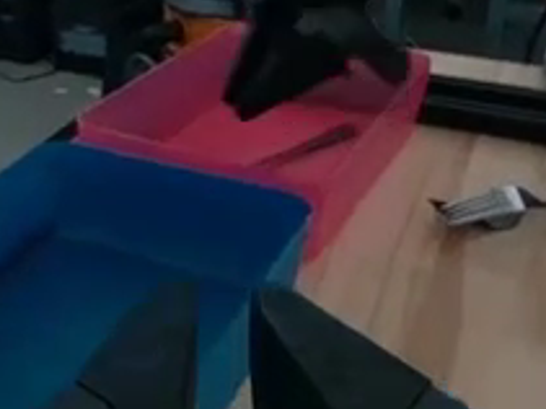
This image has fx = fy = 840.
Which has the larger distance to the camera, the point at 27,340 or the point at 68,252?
The point at 68,252.
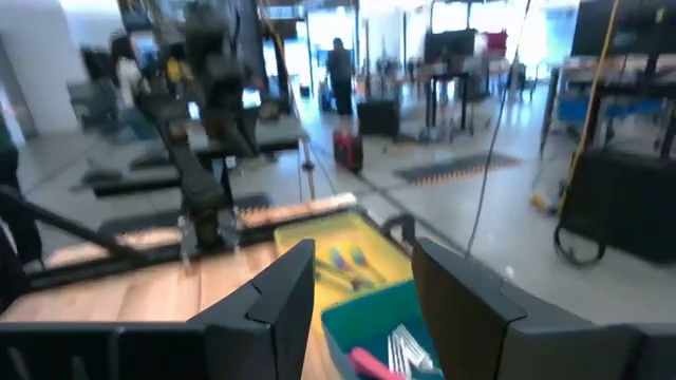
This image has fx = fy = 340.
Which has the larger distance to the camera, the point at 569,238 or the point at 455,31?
The point at 455,31.
